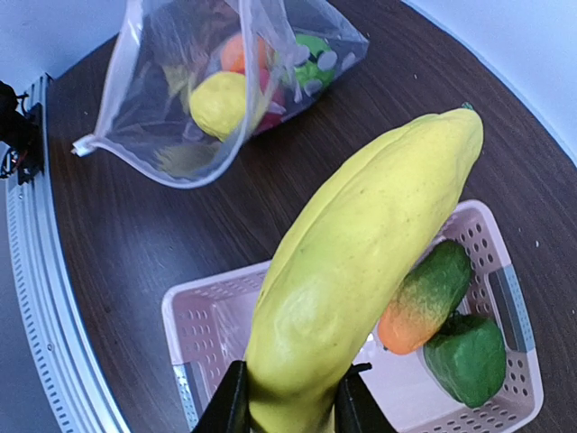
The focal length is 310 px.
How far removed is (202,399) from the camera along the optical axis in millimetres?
215

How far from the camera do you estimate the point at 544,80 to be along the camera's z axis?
32.2 centimetres

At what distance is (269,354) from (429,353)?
23.1 centimetres

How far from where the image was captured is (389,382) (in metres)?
0.265

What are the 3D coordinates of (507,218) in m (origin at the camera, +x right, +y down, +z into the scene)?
(0.259, 0.005, 0.307)

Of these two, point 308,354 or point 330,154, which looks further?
point 330,154

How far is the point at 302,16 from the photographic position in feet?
0.984

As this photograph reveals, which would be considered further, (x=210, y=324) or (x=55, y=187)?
(x=55, y=187)

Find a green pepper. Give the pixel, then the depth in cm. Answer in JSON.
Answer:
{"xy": [466, 356], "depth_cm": 21.0}

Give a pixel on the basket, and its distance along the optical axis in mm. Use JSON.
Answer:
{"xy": [194, 311], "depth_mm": 260}

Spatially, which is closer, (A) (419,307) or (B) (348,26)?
(A) (419,307)

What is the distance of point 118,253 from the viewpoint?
342 millimetres

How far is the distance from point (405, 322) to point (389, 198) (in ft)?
0.666

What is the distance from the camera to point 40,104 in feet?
1.529

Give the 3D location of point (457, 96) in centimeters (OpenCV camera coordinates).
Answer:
(23.3, -16.8, 36.9)

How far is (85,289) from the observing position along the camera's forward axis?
331 millimetres

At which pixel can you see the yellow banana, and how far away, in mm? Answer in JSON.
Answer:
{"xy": [361, 271], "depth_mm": 72}

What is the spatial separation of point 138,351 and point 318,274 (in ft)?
1.075

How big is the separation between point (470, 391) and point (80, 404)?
0.450 m

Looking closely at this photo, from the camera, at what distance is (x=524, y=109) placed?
35.4cm
